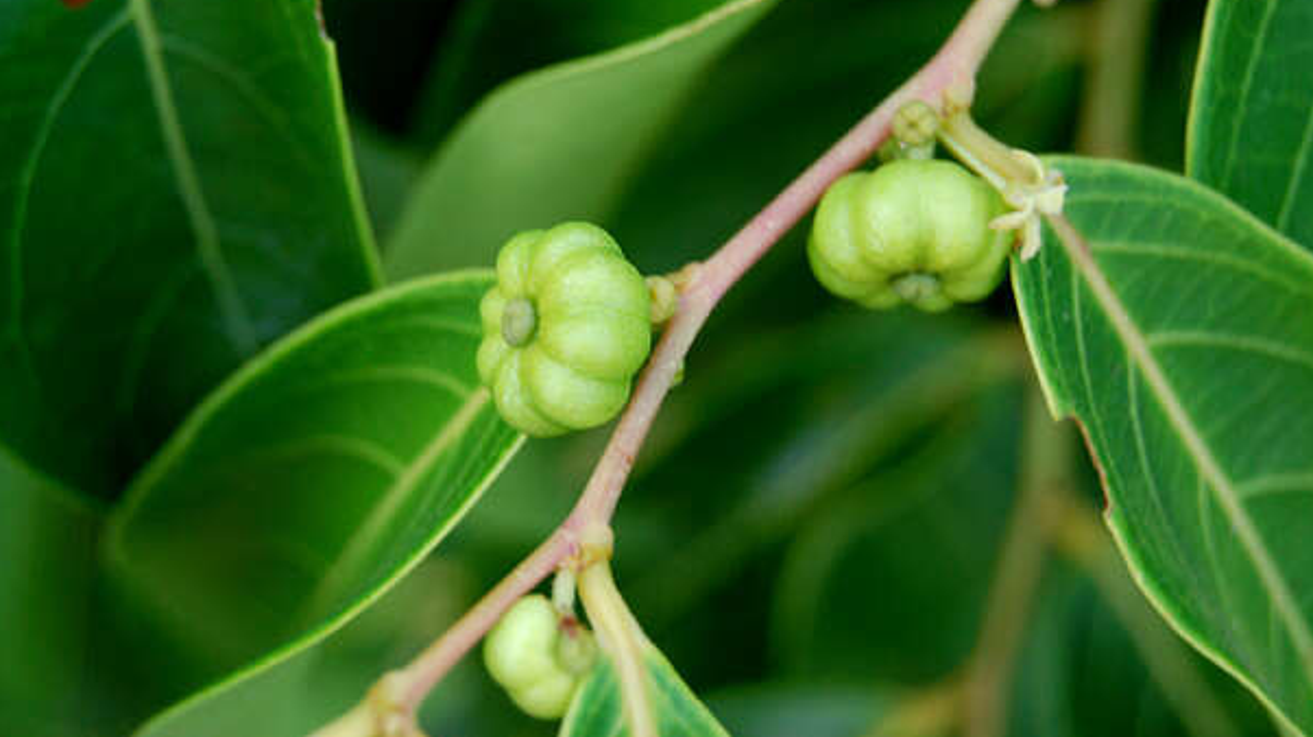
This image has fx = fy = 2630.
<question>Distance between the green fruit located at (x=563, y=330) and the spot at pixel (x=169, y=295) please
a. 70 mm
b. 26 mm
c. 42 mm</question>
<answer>c. 42 mm</answer>
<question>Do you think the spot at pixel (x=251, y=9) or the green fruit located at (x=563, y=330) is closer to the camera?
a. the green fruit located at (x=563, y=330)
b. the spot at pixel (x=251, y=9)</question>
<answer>a. the green fruit located at (x=563, y=330)</answer>
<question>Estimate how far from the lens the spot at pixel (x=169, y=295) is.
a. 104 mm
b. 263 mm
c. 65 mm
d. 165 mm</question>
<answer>d. 165 mm</answer>
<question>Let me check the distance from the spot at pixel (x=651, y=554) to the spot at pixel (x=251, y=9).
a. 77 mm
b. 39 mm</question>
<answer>a. 77 mm</answer>
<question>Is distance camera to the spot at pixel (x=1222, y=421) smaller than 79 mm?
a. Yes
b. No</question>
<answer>b. No</answer>
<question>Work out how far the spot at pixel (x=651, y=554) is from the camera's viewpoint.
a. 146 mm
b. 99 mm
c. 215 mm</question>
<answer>c. 215 mm</answer>
